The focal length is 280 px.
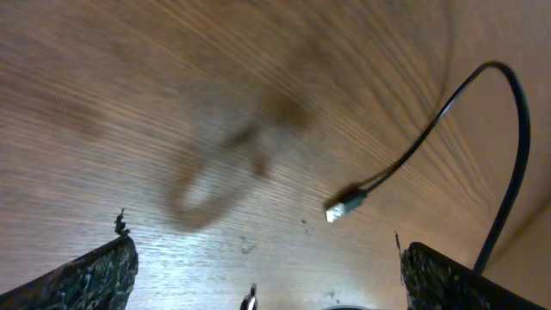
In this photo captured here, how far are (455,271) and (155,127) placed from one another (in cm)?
11.1

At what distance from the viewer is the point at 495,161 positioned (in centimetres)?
32.8

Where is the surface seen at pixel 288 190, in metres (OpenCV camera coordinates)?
(0.008, 0.022, 0.171)

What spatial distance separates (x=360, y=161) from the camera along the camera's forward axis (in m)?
0.192

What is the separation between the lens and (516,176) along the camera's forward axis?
40.7 centimetres

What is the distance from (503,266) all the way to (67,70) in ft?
3.139

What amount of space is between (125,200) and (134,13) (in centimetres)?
7.6

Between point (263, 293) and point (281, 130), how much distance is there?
0.145 metres

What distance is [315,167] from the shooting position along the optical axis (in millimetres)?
172

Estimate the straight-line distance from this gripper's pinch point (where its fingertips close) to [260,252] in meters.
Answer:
0.101

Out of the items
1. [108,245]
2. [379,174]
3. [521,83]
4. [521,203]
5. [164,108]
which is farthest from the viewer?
[521,203]

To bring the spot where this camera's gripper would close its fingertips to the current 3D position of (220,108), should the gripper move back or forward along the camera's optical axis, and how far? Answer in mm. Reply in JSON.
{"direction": "forward", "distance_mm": 26}

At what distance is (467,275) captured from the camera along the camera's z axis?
0.229 feet

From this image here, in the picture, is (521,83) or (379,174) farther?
(521,83)

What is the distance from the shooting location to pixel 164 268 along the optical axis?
0.504 feet

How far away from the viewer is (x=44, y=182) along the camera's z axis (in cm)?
10.2

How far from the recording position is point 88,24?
0.085 m

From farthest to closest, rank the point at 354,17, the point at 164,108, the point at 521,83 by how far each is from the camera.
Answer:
the point at 521,83 → the point at 354,17 → the point at 164,108

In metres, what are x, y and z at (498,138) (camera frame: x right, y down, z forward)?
(0.235, -0.018, 0.293)

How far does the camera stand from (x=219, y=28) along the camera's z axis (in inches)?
4.09

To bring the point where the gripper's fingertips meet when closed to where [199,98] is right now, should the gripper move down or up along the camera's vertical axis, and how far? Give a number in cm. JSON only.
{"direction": "up", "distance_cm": 5.7}

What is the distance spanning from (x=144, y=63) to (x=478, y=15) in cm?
19.6

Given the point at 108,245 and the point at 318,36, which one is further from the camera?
the point at 318,36

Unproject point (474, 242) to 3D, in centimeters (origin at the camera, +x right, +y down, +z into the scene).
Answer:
(35.5, 15.6, 49.5)

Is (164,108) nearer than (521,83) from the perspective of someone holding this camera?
Yes

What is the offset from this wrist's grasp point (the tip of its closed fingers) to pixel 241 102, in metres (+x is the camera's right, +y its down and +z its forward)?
(-0.014, -0.057, 0.029)
